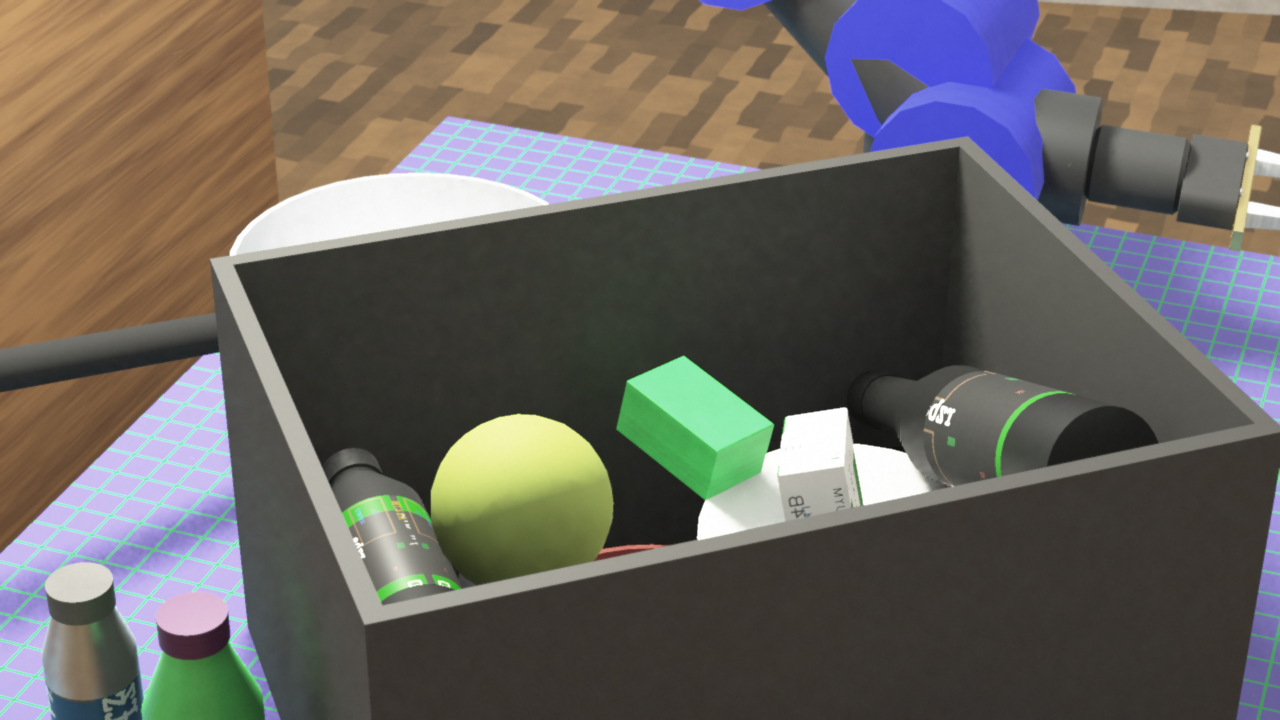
Depth estimate for the block seen at <694, 427>, please. 1.146 m
Compute the depth of the bottle seen at <990, 423> in camera coordinates. 1.098 m
Distance of pixel <623, 76> from the lens? 3.832 m
In three-dimensional space, how far apart are the bottle seen at <990, 423> and the block seen at <694, 427>? 0.144 m
Compute the norm of the vector from pixel <898, 473> to pixel <760, 434>. 0.087 m
Quick sanity check: pixel <795, 78> more than 7 m out from the camera? (Y/N) N
